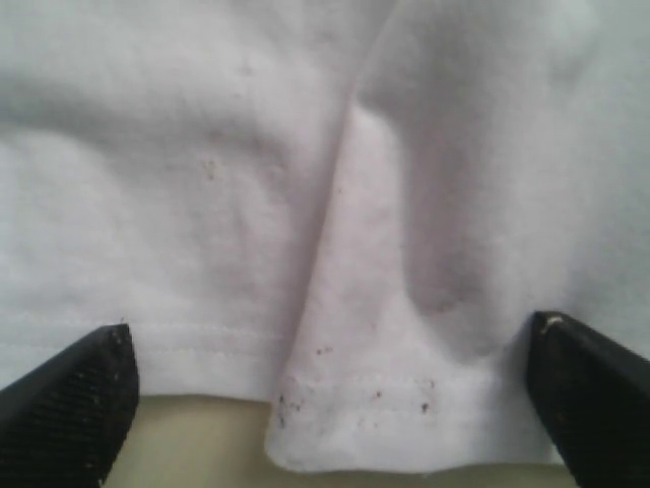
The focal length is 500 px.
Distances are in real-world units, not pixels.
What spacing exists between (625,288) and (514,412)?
38mm

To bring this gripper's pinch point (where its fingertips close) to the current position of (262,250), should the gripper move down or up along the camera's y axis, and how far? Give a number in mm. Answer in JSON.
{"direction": "up", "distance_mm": 25}

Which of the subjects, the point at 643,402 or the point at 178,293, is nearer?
the point at 643,402

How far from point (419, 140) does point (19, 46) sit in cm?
8.5

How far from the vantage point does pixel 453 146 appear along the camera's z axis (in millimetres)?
105

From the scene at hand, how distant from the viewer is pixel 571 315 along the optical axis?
11.6 centimetres

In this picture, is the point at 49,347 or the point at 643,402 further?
the point at 49,347

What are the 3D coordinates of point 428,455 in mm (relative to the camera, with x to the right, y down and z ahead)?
(24, 53, 115)

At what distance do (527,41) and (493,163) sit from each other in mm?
24

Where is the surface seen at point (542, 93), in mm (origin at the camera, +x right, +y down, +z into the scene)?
(43, -25, 100)

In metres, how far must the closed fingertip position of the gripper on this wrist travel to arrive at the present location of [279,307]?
0.017

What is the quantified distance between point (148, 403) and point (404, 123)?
0.101m

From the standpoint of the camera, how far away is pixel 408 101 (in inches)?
4.10

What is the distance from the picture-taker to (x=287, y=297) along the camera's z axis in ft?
0.399

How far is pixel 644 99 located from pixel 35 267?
140 mm

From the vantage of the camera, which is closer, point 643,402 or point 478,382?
point 643,402

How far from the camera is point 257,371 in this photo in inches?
5.02

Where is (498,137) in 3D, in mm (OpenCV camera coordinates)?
(35, -17, 101)

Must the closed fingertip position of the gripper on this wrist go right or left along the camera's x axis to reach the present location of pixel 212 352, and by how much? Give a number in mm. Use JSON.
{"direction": "left", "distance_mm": 29}

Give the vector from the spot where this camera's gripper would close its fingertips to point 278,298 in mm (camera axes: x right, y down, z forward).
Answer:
(-13, -13, 2)

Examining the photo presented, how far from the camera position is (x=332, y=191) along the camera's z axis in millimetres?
110

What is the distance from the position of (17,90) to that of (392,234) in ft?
0.280

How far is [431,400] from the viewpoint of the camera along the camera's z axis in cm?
11.5

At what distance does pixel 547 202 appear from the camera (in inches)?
4.24

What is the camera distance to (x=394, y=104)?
0.345 feet
